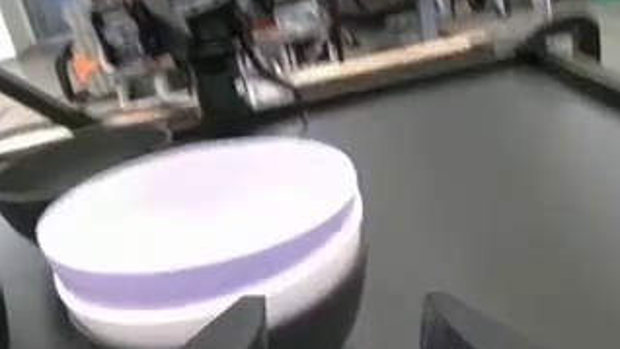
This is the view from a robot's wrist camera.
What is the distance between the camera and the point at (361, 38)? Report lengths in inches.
~136.8 in
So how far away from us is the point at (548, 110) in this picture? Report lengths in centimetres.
~59.7 cm
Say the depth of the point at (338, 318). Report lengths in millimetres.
~268 mm
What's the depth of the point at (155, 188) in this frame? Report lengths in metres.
~0.346 m
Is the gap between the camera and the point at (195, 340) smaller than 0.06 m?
no
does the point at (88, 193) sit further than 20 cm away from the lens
yes
